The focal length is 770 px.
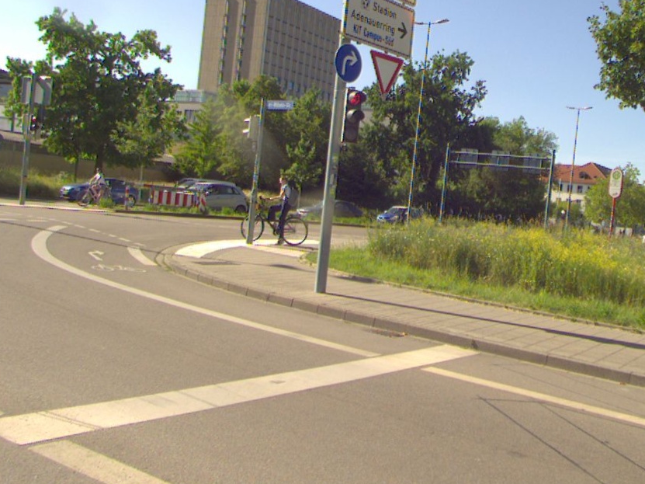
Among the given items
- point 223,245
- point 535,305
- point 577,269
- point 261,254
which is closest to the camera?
point 535,305

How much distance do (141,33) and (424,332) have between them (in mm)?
51097

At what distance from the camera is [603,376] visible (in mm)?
8527

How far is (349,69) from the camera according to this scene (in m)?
12.0

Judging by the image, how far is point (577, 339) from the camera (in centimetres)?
1023

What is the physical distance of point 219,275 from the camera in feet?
44.5

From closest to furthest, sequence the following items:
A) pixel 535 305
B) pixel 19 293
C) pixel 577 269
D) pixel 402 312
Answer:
1. pixel 19 293
2. pixel 402 312
3. pixel 535 305
4. pixel 577 269

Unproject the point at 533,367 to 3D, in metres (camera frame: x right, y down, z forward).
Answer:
(2.45, 1.41, 8.70)

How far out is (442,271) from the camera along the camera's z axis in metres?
15.0

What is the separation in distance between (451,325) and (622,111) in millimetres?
20173

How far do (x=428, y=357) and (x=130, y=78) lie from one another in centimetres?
5228

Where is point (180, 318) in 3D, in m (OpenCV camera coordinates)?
(-1.67, 0.88, 9.41)

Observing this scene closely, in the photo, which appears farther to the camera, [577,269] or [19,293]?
[577,269]

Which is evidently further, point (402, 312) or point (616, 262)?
point (616, 262)

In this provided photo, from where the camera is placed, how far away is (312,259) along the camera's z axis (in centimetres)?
1657

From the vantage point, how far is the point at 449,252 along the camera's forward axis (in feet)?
49.3

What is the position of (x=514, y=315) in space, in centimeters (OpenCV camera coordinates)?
(301, 112, 1175)

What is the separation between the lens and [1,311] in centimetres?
860

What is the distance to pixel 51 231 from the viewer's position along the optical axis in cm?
1822

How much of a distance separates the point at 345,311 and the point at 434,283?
327cm

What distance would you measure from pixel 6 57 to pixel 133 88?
8.36 meters

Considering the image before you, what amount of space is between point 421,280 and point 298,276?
89.5 inches

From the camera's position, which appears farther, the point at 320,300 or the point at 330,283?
the point at 330,283
